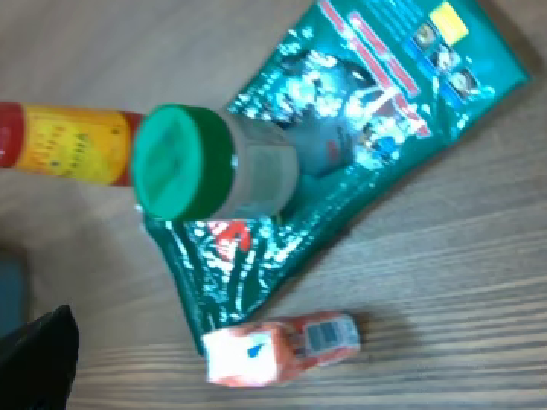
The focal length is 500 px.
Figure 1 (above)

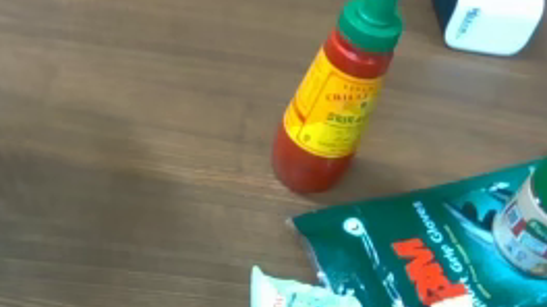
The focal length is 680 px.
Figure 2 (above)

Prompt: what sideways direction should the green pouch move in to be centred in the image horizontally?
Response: Left

